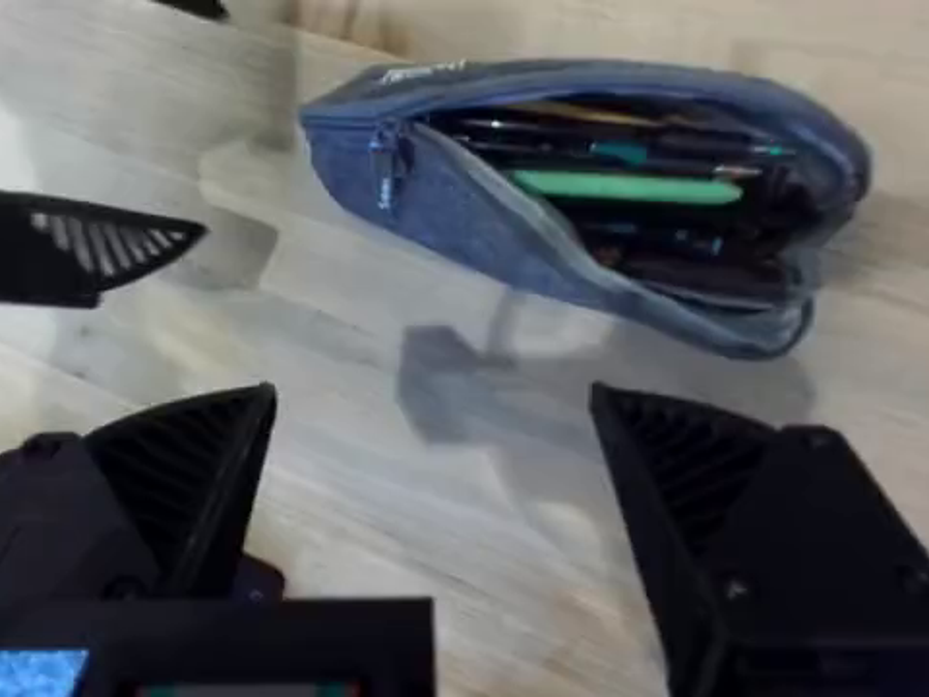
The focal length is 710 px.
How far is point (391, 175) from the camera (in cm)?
29.1
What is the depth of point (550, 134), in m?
0.28
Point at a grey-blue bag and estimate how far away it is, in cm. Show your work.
Pixel: (399, 173)
Opposite edges: (342, 87), (823, 243)
Size in pixels = √((823 - 342)² + (243 - 87)²) = 506 px
Physical size ≈ 20.9 cm
Distance = focal length · physical size / size in pixels = 710 · 20.9 / 506 = 29.3 cm
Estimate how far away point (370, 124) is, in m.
0.28
